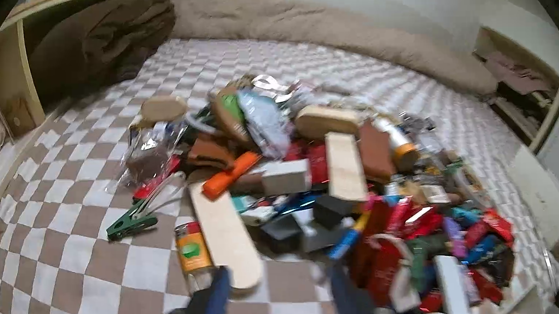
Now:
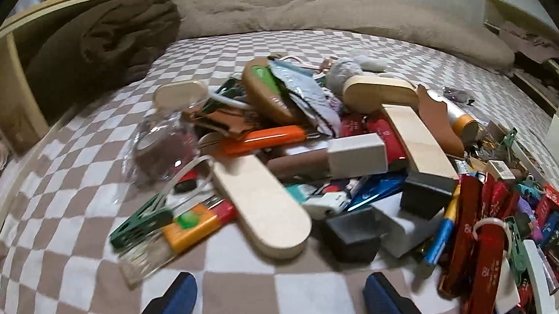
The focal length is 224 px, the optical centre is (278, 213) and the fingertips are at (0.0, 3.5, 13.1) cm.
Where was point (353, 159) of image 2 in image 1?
[280, 181]
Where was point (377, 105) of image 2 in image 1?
[323, 133]
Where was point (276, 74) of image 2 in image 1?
[240, 104]
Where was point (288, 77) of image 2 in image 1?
[250, 106]
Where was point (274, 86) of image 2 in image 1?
[238, 114]
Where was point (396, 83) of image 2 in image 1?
[342, 115]
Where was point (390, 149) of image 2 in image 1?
[317, 173]
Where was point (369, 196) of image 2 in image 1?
[293, 208]
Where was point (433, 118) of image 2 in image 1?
[370, 146]
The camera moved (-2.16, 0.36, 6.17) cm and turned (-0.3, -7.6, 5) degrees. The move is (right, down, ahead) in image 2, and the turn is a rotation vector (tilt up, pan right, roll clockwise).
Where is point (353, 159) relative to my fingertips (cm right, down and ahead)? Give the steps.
Same point in image 1: (280, 181)
Lens distortion: too large to triangulate
Depth ≈ 13.9 cm
Right of the camera ≈ 4.9 cm
Down from the camera ≈ -3.6 cm
From the fingertips = (right, down, depth) - fingertips = (4.9, -3.6, 13.9) - (0.0, 3.5, 13.1) = (4.9, -7.1, 0.8) cm
Between the fingers? no
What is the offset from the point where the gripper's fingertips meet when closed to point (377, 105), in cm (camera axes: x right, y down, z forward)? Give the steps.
Same point in image 1: (323, 133)
Lens distortion: too large to triangulate
Depth ≈ 20.2 cm
Right of the camera ≈ 10.6 cm
Down from the camera ≈ -11.6 cm
From the fingertips = (right, down, depth) - fingertips = (10.6, -11.6, 20.2) - (0.0, 3.5, 13.1) = (10.6, -15.1, 7.1) cm
Between the fingers? no
